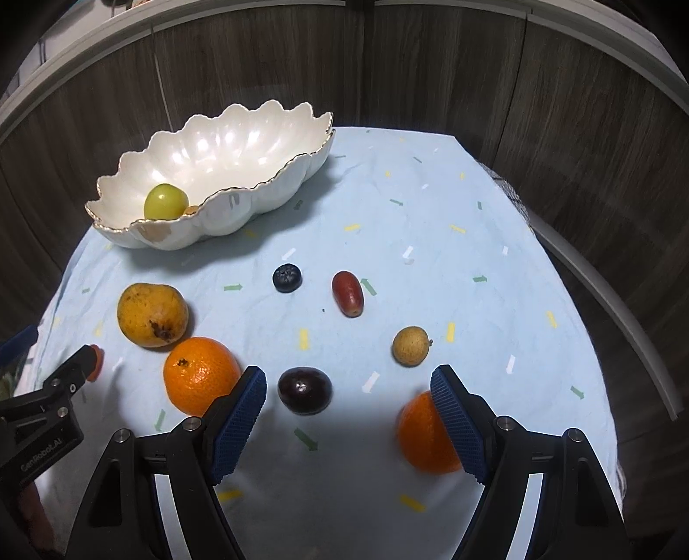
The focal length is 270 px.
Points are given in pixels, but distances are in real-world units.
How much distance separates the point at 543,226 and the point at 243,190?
0.426 meters

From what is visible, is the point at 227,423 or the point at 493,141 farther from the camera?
the point at 493,141

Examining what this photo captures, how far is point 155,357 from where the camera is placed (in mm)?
151

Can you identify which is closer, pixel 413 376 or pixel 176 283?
pixel 413 376

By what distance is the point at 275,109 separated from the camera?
30.8cm

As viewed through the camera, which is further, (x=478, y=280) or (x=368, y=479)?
(x=478, y=280)

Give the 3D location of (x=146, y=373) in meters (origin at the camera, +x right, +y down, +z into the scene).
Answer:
(-0.141, 0.063, 0.143)

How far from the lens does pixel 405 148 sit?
0.347 meters

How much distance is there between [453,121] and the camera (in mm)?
394

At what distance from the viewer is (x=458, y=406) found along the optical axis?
79mm

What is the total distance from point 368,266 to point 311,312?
5.8 centimetres

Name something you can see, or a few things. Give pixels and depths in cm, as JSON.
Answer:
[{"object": "blue cloth", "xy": [431, 214], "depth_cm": 24.6}, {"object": "blueberry", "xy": [287, 278], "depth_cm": 18.6}, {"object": "dark plum", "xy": [304, 390], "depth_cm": 12.4}, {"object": "tan longan", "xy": [411, 346], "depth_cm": 14.4}, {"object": "white scalloped bowl", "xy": [256, 141], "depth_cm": 32.0}]

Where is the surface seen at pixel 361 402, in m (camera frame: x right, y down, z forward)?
(0.009, 0.068, 0.139)

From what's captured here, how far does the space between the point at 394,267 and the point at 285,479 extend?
163 mm

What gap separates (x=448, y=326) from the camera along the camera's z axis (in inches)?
6.65

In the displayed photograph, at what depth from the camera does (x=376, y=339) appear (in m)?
0.166

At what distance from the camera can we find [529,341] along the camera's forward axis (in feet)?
0.516

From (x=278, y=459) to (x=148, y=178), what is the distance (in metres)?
0.360
